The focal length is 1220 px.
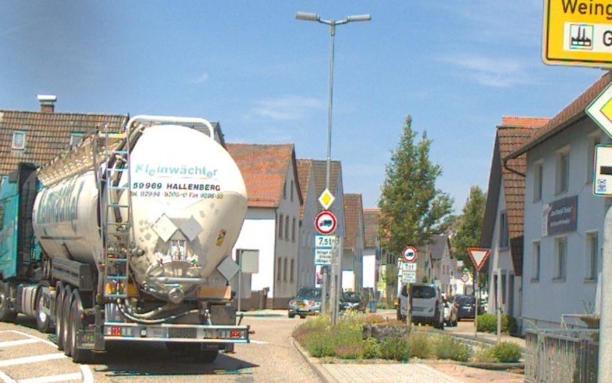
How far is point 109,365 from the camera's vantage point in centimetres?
2035

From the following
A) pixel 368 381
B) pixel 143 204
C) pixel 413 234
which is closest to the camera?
pixel 368 381

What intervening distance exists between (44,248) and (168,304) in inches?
422

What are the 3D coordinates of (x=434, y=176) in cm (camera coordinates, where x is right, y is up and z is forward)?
(541, 56, 5153)

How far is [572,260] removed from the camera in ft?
119

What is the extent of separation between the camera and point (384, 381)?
16863 mm

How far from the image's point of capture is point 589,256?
34572mm

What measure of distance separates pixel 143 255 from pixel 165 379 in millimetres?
1806

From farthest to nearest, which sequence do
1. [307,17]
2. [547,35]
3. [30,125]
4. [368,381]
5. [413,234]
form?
1. [30,125]
2. [413,234]
3. [307,17]
4. [368,381]
5. [547,35]

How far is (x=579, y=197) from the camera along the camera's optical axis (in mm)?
35549

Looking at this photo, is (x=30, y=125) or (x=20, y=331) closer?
(x=20, y=331)

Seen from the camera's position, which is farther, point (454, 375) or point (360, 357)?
point (360, 357)

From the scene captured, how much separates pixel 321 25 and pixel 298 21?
2.15ft

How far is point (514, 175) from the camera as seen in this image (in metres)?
47.3

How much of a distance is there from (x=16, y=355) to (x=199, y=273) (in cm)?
541

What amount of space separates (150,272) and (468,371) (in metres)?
5.13

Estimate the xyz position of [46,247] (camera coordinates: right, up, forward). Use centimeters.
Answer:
(-614, -126, 2869)

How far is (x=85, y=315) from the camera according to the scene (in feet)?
65.5

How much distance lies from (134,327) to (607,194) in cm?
924

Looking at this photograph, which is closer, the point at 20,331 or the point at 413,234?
the point at 20,331

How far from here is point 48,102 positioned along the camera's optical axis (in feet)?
189

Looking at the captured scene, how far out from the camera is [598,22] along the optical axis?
10.7m

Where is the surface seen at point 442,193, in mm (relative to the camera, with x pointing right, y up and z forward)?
(5723, -88, 51447)
